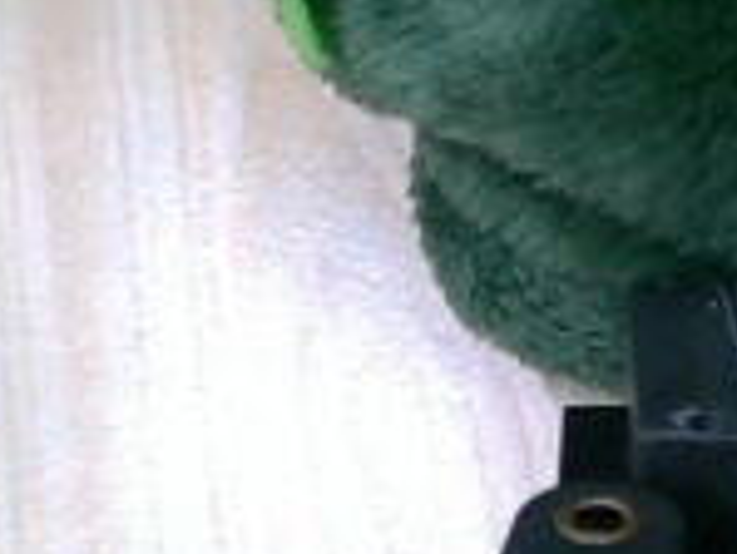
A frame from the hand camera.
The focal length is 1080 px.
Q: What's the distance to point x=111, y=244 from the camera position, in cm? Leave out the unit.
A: 15.7
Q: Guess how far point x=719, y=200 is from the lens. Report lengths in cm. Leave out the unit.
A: 8.0
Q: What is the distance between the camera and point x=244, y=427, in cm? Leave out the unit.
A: 13.6
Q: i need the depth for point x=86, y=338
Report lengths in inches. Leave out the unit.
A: 6.0
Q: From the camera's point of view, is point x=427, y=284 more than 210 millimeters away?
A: no
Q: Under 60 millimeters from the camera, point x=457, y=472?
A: no
